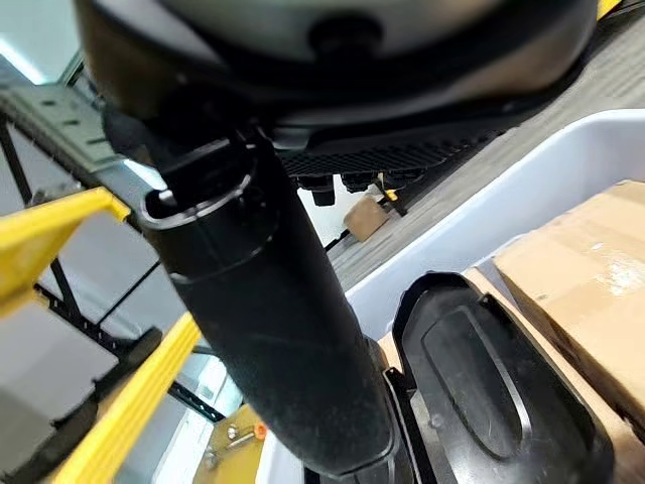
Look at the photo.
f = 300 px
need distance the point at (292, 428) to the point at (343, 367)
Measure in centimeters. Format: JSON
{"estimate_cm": 1.8}

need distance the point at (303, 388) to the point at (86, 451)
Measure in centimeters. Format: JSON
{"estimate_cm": 55.6}

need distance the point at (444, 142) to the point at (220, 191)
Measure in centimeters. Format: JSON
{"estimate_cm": 4.5}

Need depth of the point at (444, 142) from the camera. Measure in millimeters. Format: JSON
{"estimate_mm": 61}

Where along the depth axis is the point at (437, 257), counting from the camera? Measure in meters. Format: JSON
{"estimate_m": 0.425}

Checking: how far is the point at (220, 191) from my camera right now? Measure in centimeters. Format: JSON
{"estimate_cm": 5.4}

